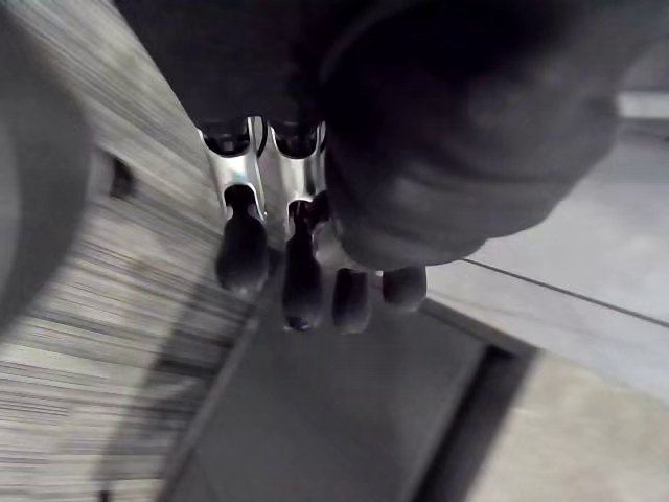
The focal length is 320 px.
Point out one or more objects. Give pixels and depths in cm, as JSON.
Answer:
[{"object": "grey striped plank floor", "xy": [73, 324], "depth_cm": 52.0}, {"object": "dark flat panel", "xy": [345, 428], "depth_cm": 35.0}]

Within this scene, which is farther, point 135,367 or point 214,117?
point 135,367

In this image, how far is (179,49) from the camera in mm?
65

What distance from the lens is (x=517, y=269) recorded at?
724 mm

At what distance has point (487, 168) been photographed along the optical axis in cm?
5.6

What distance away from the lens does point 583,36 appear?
0.04 metres

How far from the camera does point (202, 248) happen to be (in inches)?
24.38

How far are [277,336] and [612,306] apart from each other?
0.64m

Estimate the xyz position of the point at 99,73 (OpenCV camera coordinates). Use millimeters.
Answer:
(-349, -276, 448)

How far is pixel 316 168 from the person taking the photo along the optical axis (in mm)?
114

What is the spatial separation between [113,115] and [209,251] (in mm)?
267

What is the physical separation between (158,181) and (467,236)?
596 mm

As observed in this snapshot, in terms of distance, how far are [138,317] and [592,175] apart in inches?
39.53

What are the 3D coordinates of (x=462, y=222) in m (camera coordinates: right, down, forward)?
(0.026, -0.009, 0.067)

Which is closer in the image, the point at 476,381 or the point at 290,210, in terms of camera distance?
the point at 290,210

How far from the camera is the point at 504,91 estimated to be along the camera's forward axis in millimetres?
45

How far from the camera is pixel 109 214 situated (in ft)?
1.67
